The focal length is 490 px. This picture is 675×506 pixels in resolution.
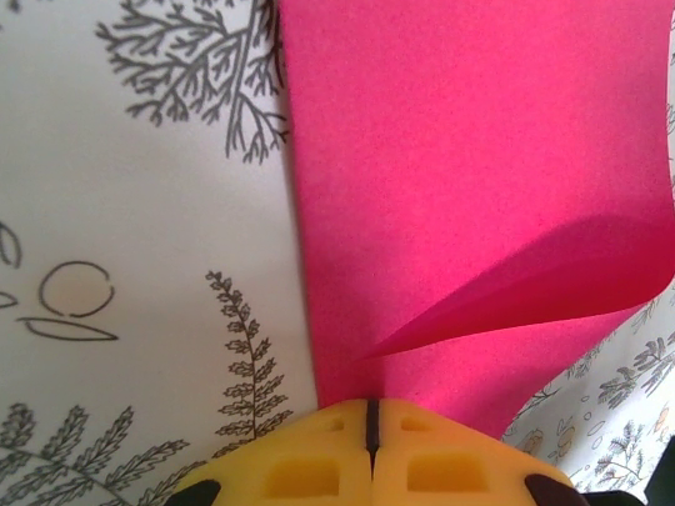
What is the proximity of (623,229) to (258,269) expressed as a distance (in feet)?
0.338

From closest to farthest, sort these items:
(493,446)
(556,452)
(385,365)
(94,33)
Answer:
(94,33) → (493,446) → (385,365) → (556,452)

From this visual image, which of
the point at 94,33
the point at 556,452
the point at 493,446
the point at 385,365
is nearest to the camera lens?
the point at 94,33

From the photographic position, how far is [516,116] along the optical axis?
3.43 inches

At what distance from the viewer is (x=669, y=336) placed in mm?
185

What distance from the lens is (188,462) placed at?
75 mm

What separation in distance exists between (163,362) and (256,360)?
0.046ft

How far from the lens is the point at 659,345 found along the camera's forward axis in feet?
0.597

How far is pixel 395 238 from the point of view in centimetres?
8.1

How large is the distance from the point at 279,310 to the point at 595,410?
0.145 metres

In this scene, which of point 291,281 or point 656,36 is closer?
point 291,281

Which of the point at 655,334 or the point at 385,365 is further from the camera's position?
the point at 655,334

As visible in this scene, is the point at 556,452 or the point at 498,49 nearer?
the point at 498,49

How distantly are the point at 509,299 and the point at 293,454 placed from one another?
60 mm

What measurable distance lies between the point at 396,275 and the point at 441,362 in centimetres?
2.6

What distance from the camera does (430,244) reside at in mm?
86

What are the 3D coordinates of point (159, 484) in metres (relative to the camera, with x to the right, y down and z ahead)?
(-0.026, 0.034, 0.074)

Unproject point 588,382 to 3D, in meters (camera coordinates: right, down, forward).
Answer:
(0.082, 0.042, 0.155)

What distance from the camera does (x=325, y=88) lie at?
0.210 feet

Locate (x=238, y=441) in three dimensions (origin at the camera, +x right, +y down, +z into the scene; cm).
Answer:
(-1.6, 3.0, 7.9)

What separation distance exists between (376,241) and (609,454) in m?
0.181

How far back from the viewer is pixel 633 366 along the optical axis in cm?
17.4

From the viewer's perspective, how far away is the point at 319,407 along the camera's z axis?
3.43 inches
